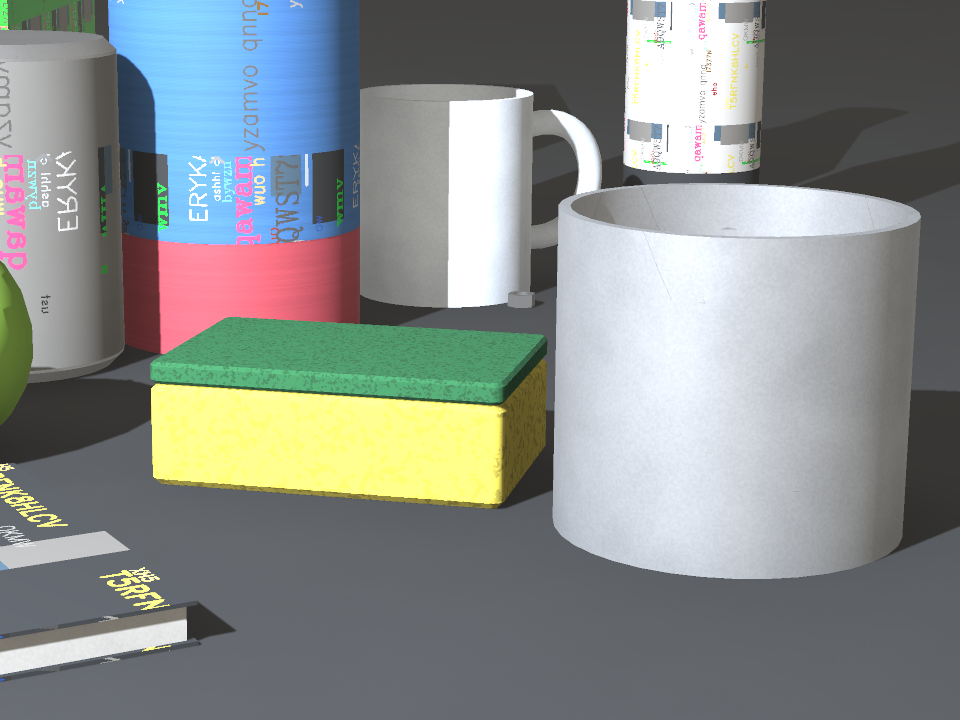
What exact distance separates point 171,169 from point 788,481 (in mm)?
296

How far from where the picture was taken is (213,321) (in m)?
0.72

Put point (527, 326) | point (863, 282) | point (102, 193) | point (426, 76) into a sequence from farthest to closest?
point (426, 76) → point (527, 326) → point (102, 193) → point (863, 282)

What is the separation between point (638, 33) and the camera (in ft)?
2.97

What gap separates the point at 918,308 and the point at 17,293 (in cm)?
38.3

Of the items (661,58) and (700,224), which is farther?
(661,58)

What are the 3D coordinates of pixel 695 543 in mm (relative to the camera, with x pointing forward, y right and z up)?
(505, 52, -44)

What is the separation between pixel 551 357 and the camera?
0.73 m

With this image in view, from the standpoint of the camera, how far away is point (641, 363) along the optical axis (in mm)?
502

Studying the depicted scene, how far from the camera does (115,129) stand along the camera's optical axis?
2.297 ft

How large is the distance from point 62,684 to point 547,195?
701 mm

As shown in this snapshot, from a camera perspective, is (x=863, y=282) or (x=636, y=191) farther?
(x=636, y=191)

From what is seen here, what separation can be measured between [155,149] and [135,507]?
0.647 ft

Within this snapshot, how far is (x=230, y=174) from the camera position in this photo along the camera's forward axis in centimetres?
71.4

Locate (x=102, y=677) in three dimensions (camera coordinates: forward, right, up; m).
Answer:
(0.439, -0.079, -0.066)

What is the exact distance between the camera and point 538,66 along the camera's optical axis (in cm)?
185.7

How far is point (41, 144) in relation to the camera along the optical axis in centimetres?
67.1
